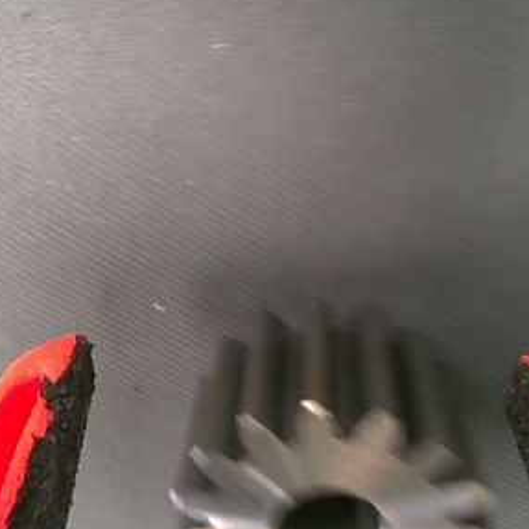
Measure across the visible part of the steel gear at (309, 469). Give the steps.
True size ≈ 3.8 cm
Endpoints: (190, 436), (483, 518)
Size in the image = √((483 − 190)² + (518 − 436)²) = 304 px
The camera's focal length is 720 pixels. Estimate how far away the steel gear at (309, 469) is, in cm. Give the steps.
Depth = focal length × true size / size in the image = 720 × 3.8 / 304 = 9.0 cm
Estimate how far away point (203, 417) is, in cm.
10.0
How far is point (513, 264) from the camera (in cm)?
10.0
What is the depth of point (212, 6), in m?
0.088
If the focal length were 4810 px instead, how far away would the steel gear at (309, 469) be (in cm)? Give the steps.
Depth = focal length × true size / size in the image = 4810 × 3.8 / 304 = 60.1 cm
